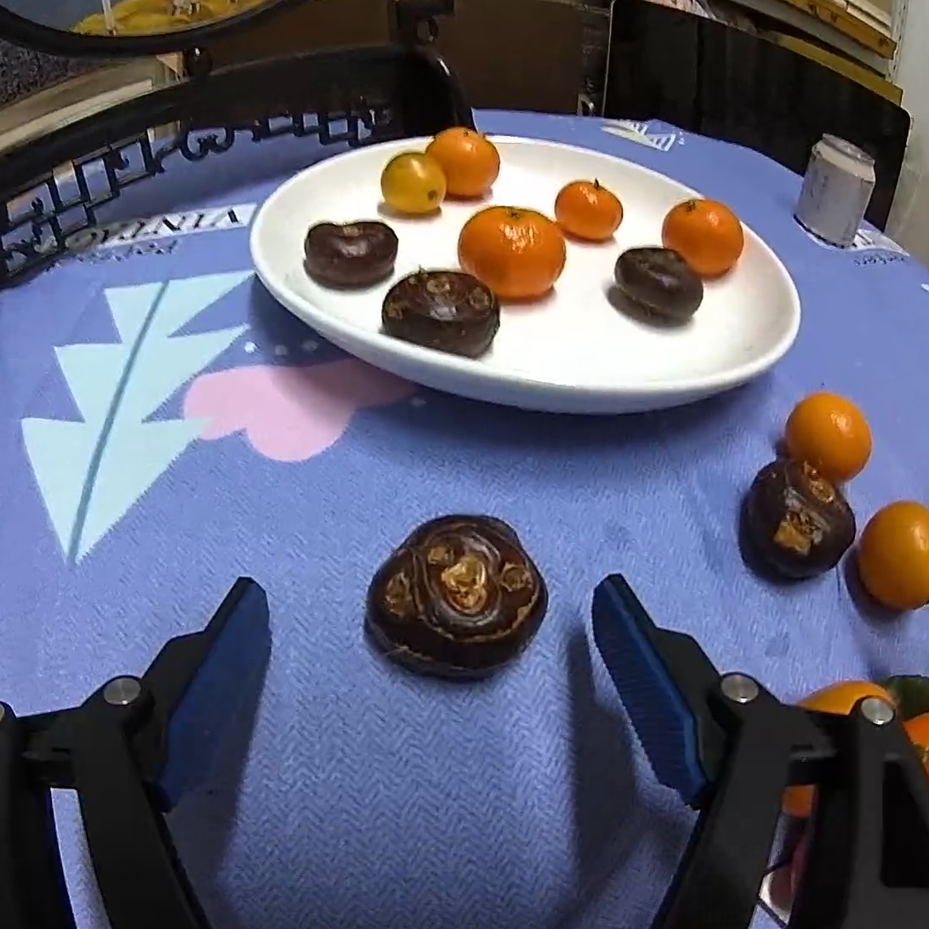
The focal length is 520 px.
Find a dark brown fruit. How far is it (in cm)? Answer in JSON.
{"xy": [456, 604], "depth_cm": 11.3}
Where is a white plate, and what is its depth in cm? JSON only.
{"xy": [565, 354], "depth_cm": 19.5}
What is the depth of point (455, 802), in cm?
10.0
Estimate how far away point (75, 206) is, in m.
0.244
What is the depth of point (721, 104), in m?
1.618
